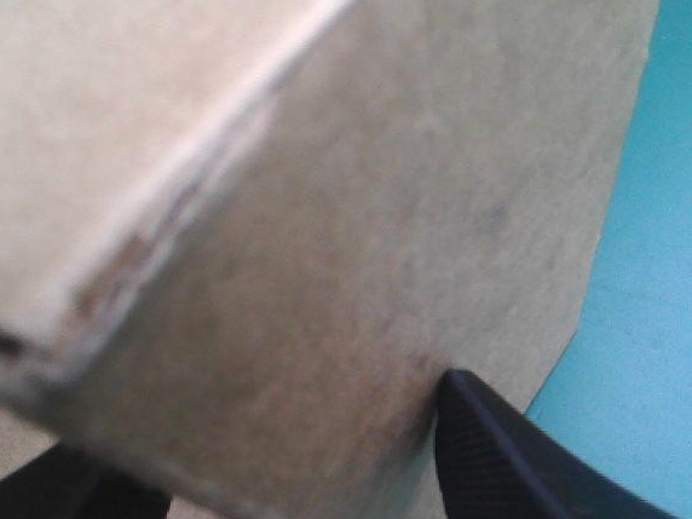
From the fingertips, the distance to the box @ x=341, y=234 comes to 6 centimeters.
